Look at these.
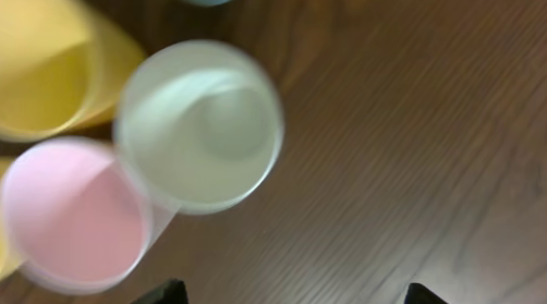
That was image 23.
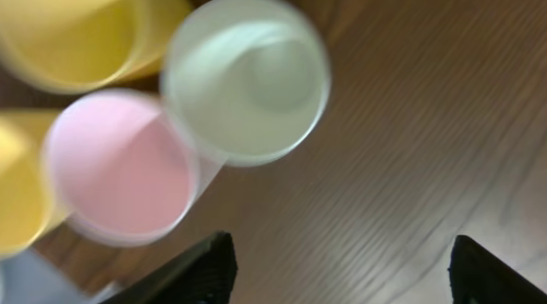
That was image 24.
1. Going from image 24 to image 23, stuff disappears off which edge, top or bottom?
bottom
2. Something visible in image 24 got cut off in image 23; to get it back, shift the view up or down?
down
